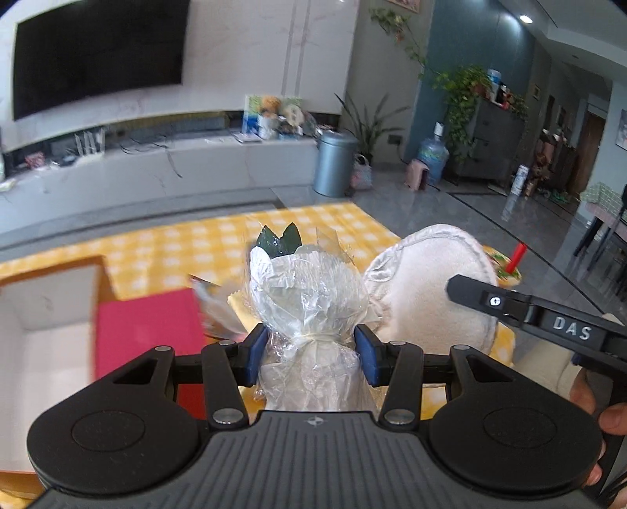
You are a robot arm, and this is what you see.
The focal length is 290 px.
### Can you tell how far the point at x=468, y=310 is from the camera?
183 millimeters

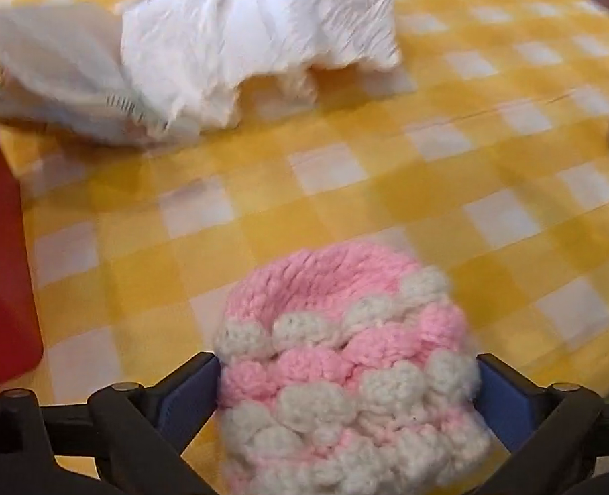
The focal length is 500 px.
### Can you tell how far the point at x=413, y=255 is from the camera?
199 millimeters

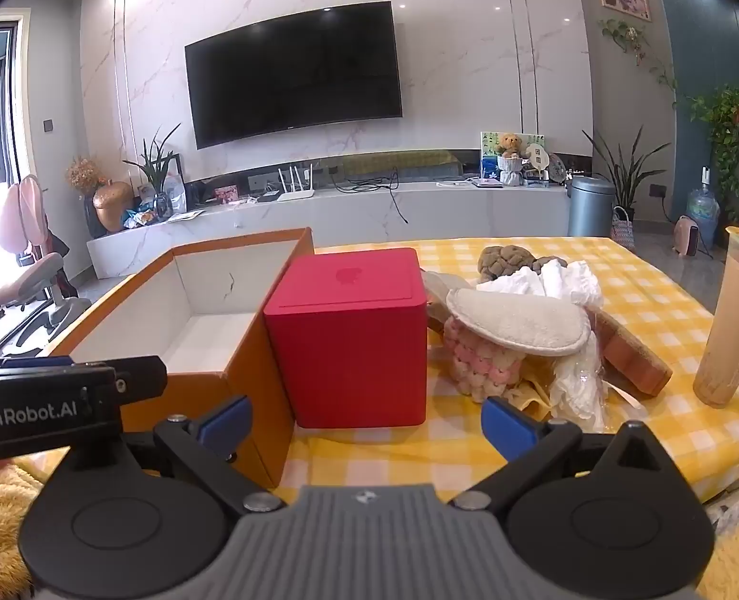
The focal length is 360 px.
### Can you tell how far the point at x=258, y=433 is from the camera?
211 millimeters

